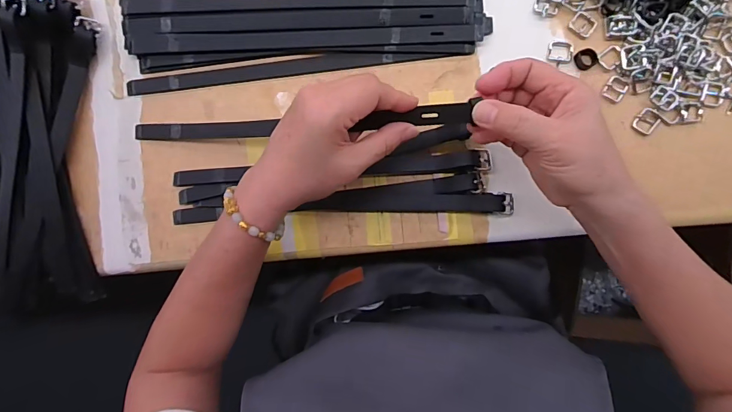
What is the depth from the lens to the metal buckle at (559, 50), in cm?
37.0
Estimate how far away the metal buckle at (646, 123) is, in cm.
36.3
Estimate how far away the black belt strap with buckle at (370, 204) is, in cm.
39.5
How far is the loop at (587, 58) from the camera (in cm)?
36.6
